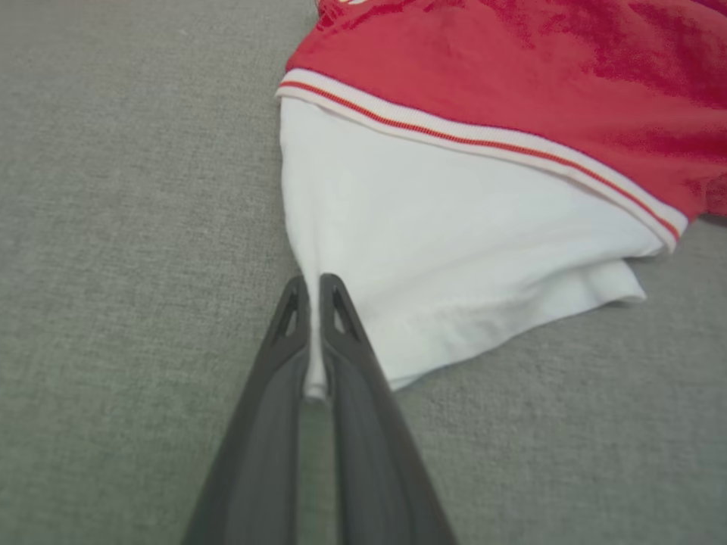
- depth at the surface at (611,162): 6 inches
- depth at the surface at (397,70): 7 inches
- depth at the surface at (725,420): 5 inches
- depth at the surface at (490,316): 5 inches
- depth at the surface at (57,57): 6 inches
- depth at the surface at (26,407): 3 inches
